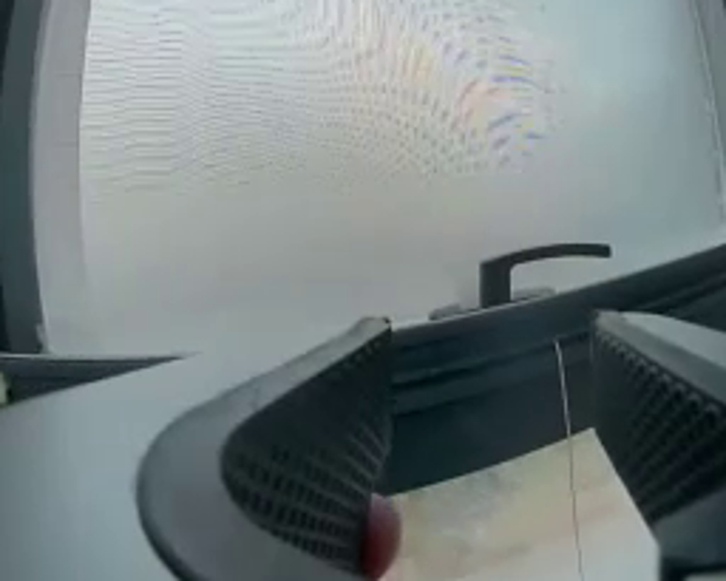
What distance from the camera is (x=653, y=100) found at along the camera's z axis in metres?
0.39

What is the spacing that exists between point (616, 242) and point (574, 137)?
5.04 inches

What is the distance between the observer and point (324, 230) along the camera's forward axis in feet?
1.21

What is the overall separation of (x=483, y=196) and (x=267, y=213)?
190mm

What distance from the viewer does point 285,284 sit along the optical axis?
0.37m

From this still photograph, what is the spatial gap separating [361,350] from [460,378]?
0.753 feet

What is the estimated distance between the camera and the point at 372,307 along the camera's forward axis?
1.264 feet

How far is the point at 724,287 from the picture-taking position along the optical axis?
37.2 centimetres

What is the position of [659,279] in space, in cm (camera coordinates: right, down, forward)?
(28.1, 0.8, 36.3)

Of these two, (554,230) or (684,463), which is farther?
(554,230)

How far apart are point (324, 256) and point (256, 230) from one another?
0.192 ft

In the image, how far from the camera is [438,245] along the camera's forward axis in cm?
38.2

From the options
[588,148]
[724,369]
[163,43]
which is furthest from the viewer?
[588,148]

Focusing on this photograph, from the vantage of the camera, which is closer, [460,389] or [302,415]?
[302,415]

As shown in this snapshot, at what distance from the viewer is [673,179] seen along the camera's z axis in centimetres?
41.6

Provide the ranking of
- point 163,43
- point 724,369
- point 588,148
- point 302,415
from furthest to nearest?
point 588,148
point 163,43
point 302,415
point 724,369

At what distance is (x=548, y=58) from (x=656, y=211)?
0.23m

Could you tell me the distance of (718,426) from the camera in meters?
0.06

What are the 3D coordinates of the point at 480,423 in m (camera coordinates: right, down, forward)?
(0.088, 0.109, 0.350)

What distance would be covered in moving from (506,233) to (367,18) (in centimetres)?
24.1

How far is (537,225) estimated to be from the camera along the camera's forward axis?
1.294ft

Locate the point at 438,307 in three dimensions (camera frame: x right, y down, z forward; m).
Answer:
(0.066, 0.017, 0.394)

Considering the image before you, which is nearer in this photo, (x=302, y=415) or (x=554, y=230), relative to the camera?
(x=302, y=415)
